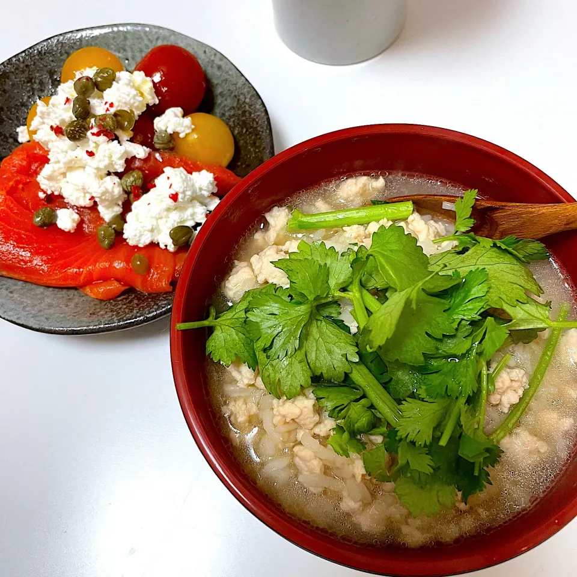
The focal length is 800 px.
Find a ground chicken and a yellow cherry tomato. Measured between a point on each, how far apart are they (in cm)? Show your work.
Ground chicken: at (427, 233), depth ≈ 23.2 cm
Yellow cherry tomato: at (89, 62), depth ≈ 28.3 cm
Difference in the image plane ≈ 12.7 cm
Depth difference = 28.3 − 23.2 = 5.1 cm
Distance = √(difference in the image plane² + depth difference²) = √(12.7² + 5.1²) = 13.7 cm
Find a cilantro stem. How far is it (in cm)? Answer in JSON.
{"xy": [534, 379], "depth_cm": 22.3}
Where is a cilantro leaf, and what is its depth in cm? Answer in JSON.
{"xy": [497, 271], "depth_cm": 21.7}
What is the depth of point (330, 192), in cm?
25.4
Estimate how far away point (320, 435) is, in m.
0.22
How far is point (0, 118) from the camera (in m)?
0.29
